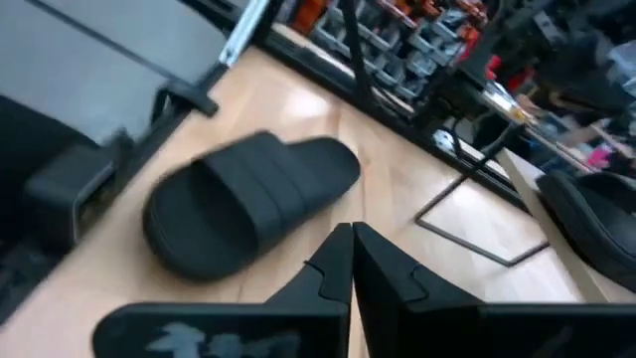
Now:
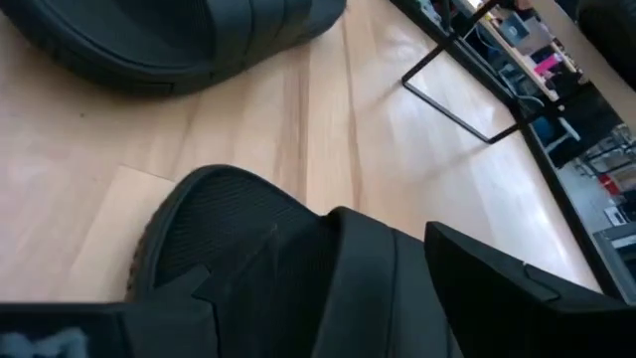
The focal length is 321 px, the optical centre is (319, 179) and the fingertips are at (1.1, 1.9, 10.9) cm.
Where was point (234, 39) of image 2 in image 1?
[271, 235]
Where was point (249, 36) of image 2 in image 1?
[282, 226]
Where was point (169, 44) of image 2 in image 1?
[231, 244]
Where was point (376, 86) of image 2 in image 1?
[389, 228]
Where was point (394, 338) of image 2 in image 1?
out of view
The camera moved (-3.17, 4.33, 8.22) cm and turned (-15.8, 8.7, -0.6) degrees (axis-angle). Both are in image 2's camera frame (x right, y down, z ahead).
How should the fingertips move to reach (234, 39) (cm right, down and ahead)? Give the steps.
Same point in image 1: (271, 235)
Lens distortion: small
Without the rotation = (271, 235) rotated by (15.8, -8.7, 0.6) degrees = (220, 145)
Shift in y = 145 - 39 = 106 px
Pixels from centre = 145 - 179 = -34 px
Depth = (focal length × move down - pixels from centre × move ahead) / shift = (321 × 4.33 - (-34) × 8.22) / 106 = (1389.93 - (-279.48)) / 106 = 1669.41 / 106 = 15.7 cm
Right of the camera = (x - centre x) × depth / focal length = (234 - 319) × 15.7 / 321 = -4.2 cm
Down from the camera = (y - centre y) × depth / focal length = (39 - 179) × 15.7 / 321 = -6.8 cm
Offset = (right, down, depth) - fingertips = (-4.2, -6.8, 15.7) - (1.1, 1.9, 10.9) = (-5.3, -8.7, 4.8) cm
Is that point where the fingertips would close? no
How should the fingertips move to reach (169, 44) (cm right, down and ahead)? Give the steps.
Same point in image 1: (231, 244)
Lens distortion: small
Without the rotation = (231, 244) rotated by (15.8, -8.7, 0.6) degrees = (177, 154)
Shift in y = 154 - 44 = 110 px
Pixels from centre = 154 - 179 = -25 px
Depth = (focal length × move down - pixels from centre × move ahead) / shift = (321 × 4.33 - (-25) × 8.22) / 110 = (1389.93 - (-205.5)) / 110 = 1595.43 / 110 = 14.5 cm
Right of the camera = (x - centre x) × depth / focal length = (169 - 319) × 14.5 / 321 = -6.8 cm
Down from the camera = (y - centre y) × depth / focal length = (44 - 179) × 14.5 / 321 = -6.1 cm
Offset = (right, down, depth) - fingertips = (-6.8, -6.1, 14.5) - (1.1, 1.9, 10.9) = (-7.9, -8.0, 3.6) cm
Is that point where the fingertips would close? no
